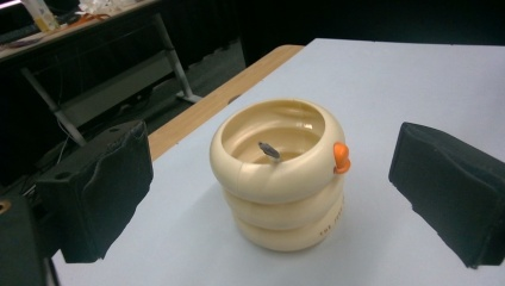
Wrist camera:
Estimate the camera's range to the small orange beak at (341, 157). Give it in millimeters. Approximately 170 mm.
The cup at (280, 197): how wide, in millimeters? Approximately 99 mm.
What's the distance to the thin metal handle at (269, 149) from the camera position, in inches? Approximately 5.9 in.
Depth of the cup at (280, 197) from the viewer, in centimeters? Approximately 16.9 cm.
